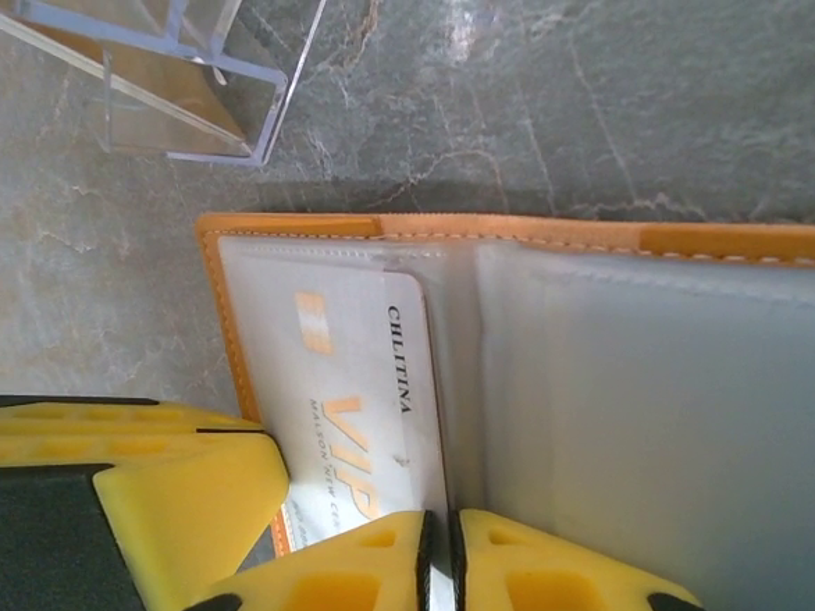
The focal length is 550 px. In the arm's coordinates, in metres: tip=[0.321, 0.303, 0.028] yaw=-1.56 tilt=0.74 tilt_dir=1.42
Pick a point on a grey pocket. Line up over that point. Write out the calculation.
Grey pocket: pixel (687, 418)
Where the gripper would land: (444, 534)
Offset right in the image: about 0.035 m
Offset up in the image: about 0.035 m
Image right, in the arm's axes = (cos(yaw), sin(yaw)) = (cos(-1.56), sin(-1.56)) = (0.011, -1.000)
Image up, in the arm's axes = (-sin(yaw), cos(yaw)) = (1.000, 0.011)
Move = offset right * image right + offset up * image up = 0.035 * (0.011, -1.000) + 0.035 * (1.000, 0.011) = (0.035, -0.035) m
New position = tip + move = (0.321, 0.303) + (0.035, -0.035) = (0.356, 0.268) m
Length of the move = sqrt(0.035^2 + (-0.035)^2) = 0.049 m
Lined up to begin with (within 0.02 m)? 0.049 >= 0.02, so no
